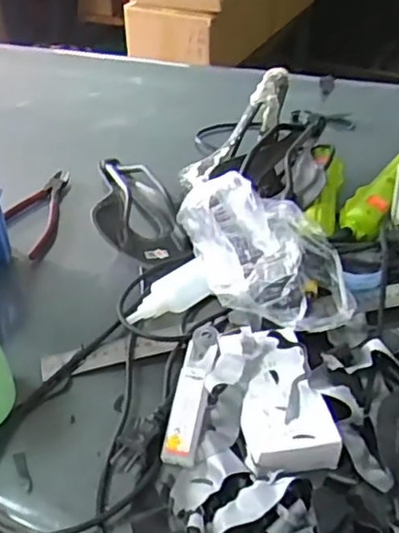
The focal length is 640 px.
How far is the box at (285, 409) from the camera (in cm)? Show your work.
Endpoints: (293, 346), (293, 472)
True size ≈ 9.8 cm
Size in the image = 472 - 346 = 126 px
Distance = focal length × true size / size in the image = 640 × 9.8 / 126 = 49.8 cm
